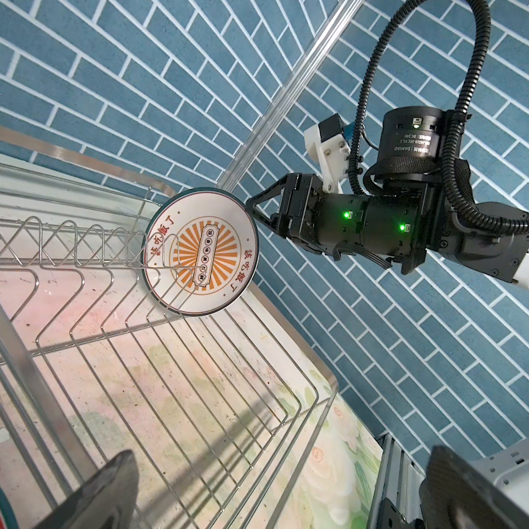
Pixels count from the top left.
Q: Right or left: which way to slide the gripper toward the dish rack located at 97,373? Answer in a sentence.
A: The side of the gripper that the dish rack located at 97,373 is on is the left.
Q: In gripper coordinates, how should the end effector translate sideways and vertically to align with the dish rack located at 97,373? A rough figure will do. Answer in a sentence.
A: To center the dish rack located at 97,373 on the tool axis, the gripper moves 0.19 m to the left and 0.12 m down.
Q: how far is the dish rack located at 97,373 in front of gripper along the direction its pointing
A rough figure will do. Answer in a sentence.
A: The gripper's remaining advance to be level with the dish rack located at 97,373 is 0.18 m.
